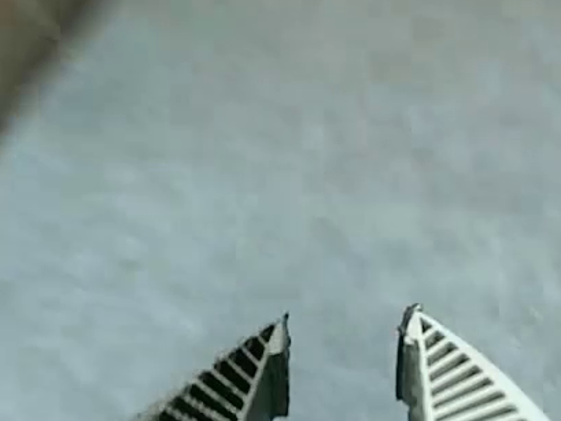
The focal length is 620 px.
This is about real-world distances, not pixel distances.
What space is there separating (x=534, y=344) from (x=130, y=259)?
0.764ft

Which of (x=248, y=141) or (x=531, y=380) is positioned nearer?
(x=531, y=380)

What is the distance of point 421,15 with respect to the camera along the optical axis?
39.2 centimetres

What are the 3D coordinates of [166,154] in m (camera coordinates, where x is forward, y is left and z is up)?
(0.422, 0.076, 0.037)

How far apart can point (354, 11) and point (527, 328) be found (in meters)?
0.267

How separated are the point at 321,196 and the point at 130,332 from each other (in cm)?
12.5

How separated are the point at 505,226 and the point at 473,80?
10.3 centimetres

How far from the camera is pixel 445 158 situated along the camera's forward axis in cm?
30.9

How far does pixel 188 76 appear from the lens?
47.1 cm

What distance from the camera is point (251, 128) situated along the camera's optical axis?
39.6cm

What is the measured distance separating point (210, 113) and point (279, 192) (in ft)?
0.354

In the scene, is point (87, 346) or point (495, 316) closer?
point (495, 316)

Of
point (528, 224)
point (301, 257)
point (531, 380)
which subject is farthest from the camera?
point (301, 257)

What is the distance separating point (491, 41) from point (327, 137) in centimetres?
10.7

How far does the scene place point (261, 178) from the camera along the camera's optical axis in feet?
1.187

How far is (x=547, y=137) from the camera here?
28.9 cm

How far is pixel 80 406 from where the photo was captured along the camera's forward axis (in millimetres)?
317

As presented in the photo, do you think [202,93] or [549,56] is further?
[202,93]

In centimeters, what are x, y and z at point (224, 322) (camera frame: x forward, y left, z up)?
(30.9, 2.8, -5.6)

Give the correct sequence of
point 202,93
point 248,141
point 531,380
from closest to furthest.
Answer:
point 531,380 < point 248,141 < point 202,93

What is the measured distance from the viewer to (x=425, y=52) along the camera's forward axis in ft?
1.205

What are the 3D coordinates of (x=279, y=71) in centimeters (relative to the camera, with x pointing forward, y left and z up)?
(42.3, 0.1, 9.3)

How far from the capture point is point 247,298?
0.312m
